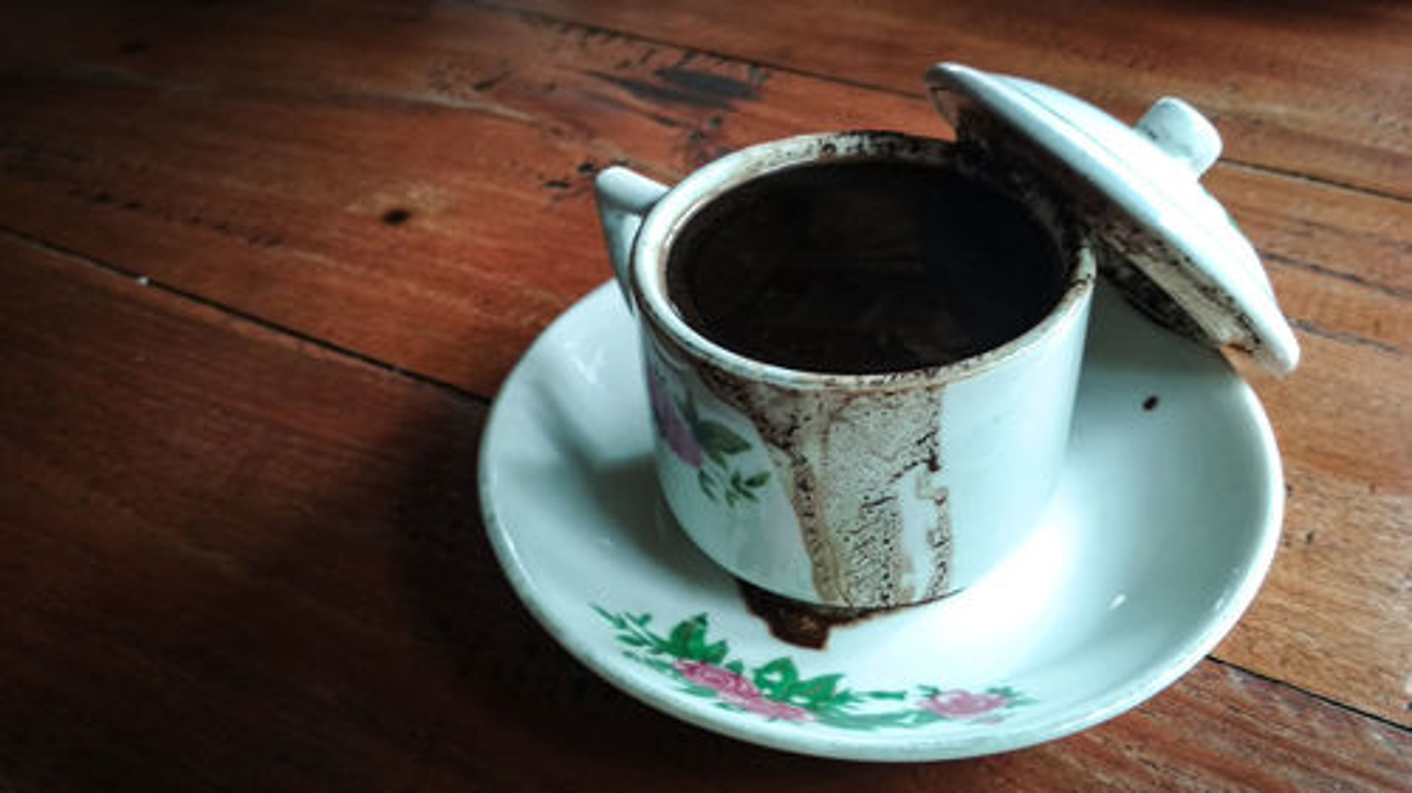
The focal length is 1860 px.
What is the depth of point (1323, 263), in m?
0.420
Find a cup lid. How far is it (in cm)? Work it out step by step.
Location: (1133, 201)
Edges: (938, 63), (1297, 345)
Span in the image = sqrt((1297 - 938)^2 + (345 - 63)^2) = 457 px
True span: about 7.9 cm
Distance from the camera = focal length * true span / span in the image = 1860 * 7.9 / 457 = 32.2 cm
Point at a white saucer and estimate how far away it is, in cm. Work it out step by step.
Location: (922, 664)
Edges: (498, 551), (1266, 563)
Span in the image = sqrt((1266 - 498)^2 + (563 - 551)^2) = 768 px
True span: about 14.2 cm
Distance from the camera = focal length * true span / span in the image = 1860 * 14.2 / 768 = 34.4 cm
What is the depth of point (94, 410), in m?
0.421
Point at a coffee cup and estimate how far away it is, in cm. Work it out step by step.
Location: (857, 356)
Edges: (608, 170), (1037, 520)
Span in the image = sqrt((1037 - 608)^2 + (520 - 170)^2) = 554 px
True span: about 9.9 cm
Distance from the camera = focal length * true span / span in the image = 1860 * 9.9 / 554 = 33.2 cm
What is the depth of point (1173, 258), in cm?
31.5
